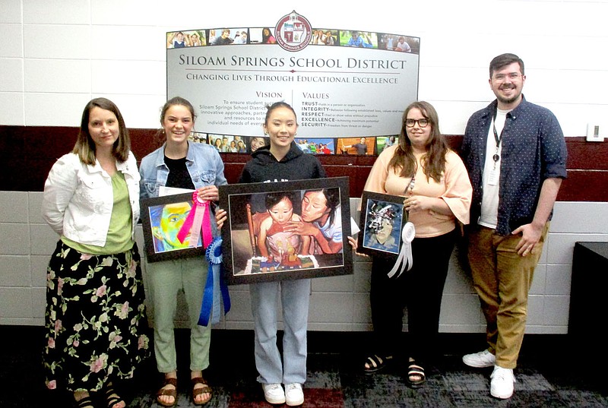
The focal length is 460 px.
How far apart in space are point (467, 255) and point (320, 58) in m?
1.47

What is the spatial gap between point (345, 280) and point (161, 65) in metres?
1.70

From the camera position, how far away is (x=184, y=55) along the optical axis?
2662 mm

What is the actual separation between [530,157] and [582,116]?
0.69 meters

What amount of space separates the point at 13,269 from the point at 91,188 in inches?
49.2

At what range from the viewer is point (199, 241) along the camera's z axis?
2223 millimetres

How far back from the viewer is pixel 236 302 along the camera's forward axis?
287 centimetres

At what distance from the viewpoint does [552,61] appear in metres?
2.69

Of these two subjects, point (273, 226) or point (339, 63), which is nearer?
point (273, 226)

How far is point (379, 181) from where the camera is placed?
2.51 meters

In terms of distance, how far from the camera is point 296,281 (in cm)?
226

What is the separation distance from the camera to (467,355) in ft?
9.12

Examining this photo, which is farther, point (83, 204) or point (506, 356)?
point (506, 356)

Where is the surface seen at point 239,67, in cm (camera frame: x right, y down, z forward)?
(-38, -80, 267)

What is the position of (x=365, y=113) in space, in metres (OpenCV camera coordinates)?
(0.37, -0.54, 2.71)

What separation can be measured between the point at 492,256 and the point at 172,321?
1744 mm

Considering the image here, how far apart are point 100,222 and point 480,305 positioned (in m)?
2.21

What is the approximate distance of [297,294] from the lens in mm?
2260

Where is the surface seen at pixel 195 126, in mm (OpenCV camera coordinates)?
(-644, -461, 2723)

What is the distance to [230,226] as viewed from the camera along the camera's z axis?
6.95 ft
